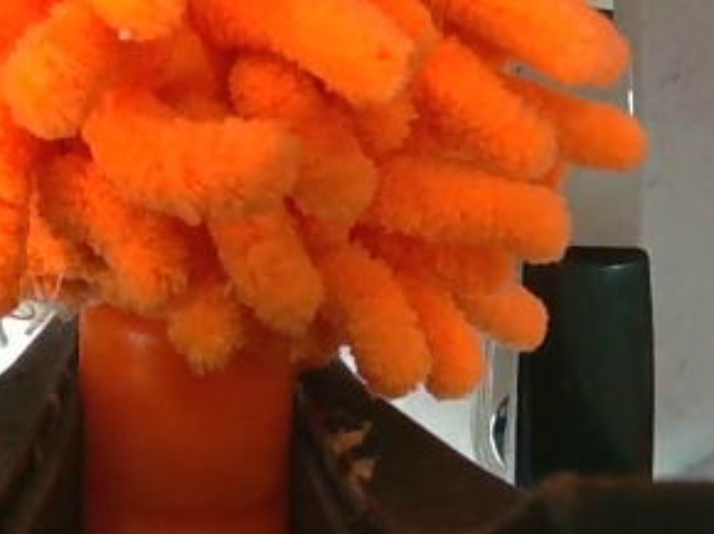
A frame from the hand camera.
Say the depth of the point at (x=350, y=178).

9.0 centimeters

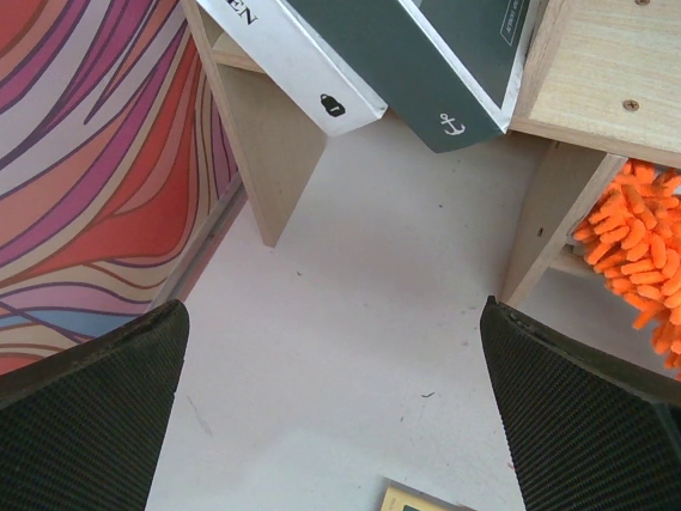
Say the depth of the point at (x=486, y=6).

21.0 centimeters

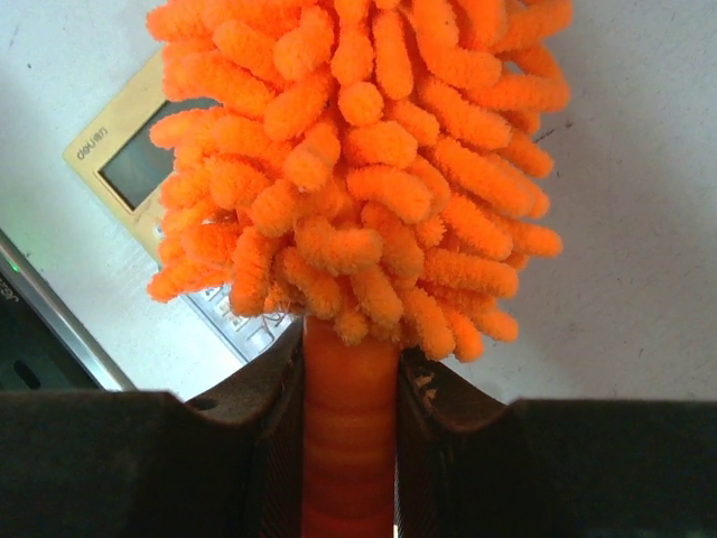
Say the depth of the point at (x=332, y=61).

8.7 centimeters

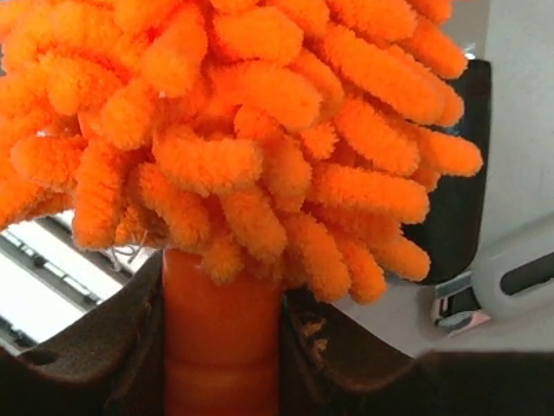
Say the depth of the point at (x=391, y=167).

9.8 centimeters

